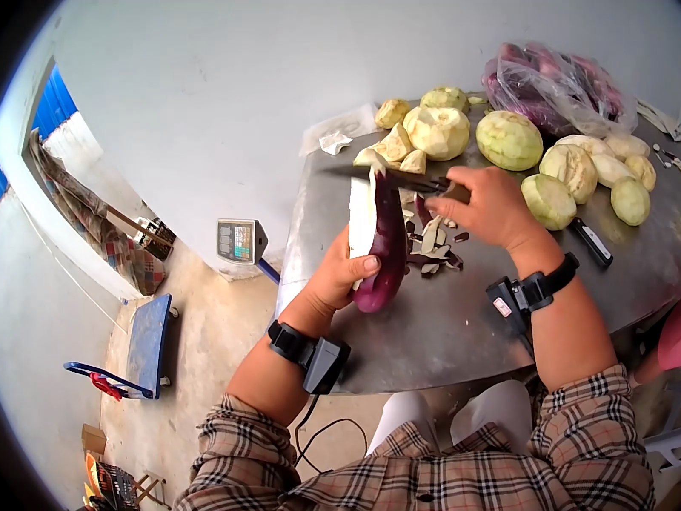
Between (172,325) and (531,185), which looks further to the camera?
(172,325)

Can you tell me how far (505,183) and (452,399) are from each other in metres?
0.955

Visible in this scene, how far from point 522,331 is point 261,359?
1.017 feet

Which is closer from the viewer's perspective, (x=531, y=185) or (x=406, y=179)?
(x=406, y=179)

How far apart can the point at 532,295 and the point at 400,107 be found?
54.4 cm

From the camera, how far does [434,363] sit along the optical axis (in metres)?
0.282

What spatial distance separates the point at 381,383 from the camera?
29.1cm

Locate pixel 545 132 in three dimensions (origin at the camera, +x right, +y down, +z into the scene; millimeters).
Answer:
(453, -283, 402)

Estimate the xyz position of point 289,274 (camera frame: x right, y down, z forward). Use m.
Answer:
(-0.086, 0.033, 0.438)

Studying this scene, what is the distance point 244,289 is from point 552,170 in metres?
1.672

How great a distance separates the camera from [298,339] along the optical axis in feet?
0.932

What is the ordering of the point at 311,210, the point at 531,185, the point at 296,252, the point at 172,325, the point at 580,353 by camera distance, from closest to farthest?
1. the point at 580,353
2. the point at 531,185
3. the point at 296,252
4. the point at 311,210
5. the point at 172,325

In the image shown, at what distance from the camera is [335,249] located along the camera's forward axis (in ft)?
0.979

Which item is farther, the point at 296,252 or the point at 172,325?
the point at 172,325

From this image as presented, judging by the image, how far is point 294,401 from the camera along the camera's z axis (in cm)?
27.8

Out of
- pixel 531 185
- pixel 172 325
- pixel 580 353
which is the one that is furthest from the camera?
pixel 172 325

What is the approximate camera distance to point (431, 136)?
43.4 cm

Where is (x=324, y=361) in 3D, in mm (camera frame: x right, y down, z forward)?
(-20, 116, 269)

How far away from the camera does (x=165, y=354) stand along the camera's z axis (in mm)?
1487

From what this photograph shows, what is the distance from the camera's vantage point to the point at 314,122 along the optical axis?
0.842 metres

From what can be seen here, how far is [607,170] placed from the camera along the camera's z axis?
280 mm

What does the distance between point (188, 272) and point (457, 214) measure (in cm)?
229.7

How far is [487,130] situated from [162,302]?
2.177 meters
